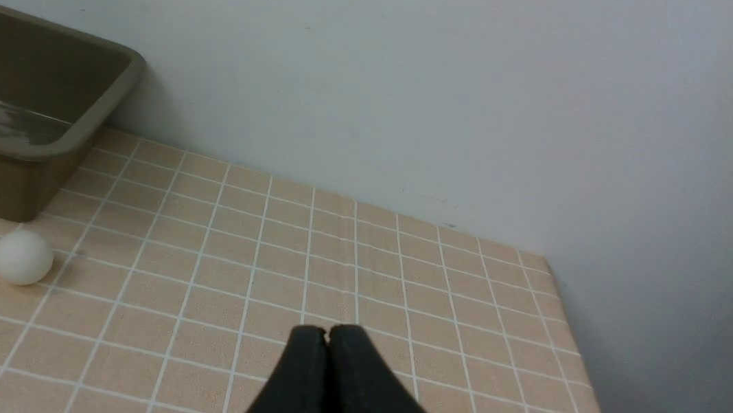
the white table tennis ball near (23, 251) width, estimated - 39 millimetres
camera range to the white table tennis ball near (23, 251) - 440 millimetres
